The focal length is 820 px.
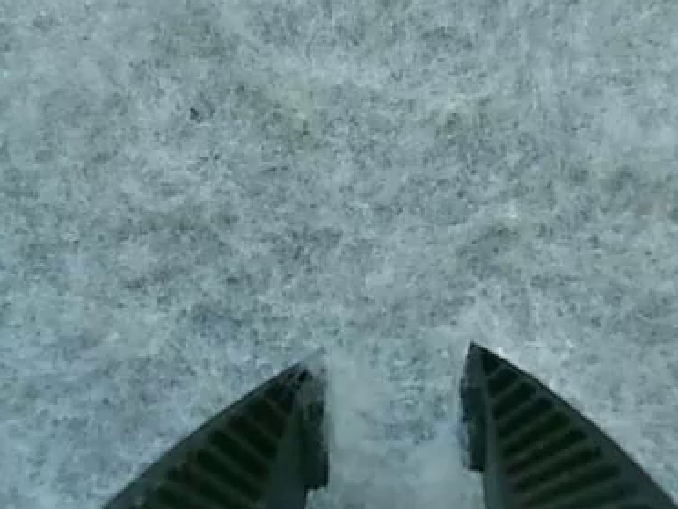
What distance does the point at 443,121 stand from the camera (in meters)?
0.13

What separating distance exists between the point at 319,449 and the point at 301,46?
0.211ft

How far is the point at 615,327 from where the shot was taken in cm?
12.6

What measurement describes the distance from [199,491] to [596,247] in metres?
0.07

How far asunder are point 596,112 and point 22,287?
9.6cm

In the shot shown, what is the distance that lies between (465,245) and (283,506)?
0.05 m

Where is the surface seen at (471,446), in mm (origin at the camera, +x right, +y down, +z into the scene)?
(19, 28, 119)

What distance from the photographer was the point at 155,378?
0.13 meters

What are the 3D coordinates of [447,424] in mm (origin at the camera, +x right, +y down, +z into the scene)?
(17, 26, 127)

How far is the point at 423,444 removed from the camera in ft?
0.42

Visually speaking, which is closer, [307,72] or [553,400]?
[553,400]

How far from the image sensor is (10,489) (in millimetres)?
133

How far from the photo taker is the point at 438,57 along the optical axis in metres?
0.13

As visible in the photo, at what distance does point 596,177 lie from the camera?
0.421 feet

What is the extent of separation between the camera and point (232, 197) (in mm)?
134

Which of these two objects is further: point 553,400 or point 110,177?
point 110,177

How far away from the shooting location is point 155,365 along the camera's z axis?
0.13 metres

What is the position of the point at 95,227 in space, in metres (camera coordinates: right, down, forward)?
(-0.039, -0.004, 0.136)

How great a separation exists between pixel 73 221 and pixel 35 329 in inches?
0.72

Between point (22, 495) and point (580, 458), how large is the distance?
86 millimetres

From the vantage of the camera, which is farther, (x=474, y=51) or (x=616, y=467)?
(x=474, y=51)
